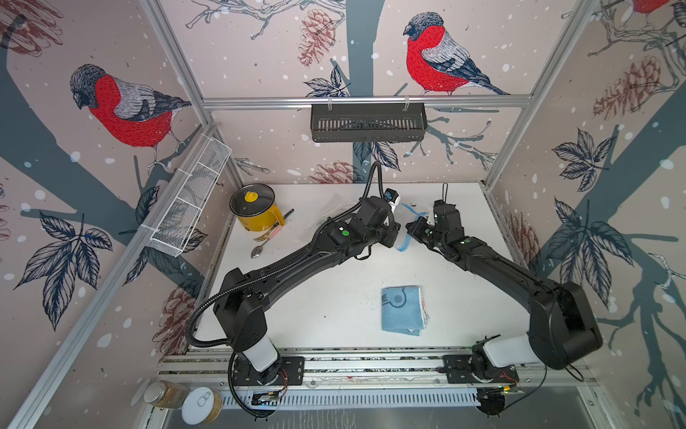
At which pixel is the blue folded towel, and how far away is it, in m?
(404, 310), 0.841 m
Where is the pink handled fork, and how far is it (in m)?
(259, 245), 1.009 m
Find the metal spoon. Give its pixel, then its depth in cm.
(257, 251), 101.0 cm
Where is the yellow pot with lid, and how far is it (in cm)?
(255, 208), 98.3 cm
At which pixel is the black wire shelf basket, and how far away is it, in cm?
(332, 122), 95.6 cm
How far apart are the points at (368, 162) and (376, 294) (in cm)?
59.1
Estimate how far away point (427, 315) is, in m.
0.847
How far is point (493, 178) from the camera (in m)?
1.221
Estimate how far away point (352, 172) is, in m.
1.225
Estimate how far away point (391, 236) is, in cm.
68.5
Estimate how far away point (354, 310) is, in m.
0.867
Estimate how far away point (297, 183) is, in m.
1.270
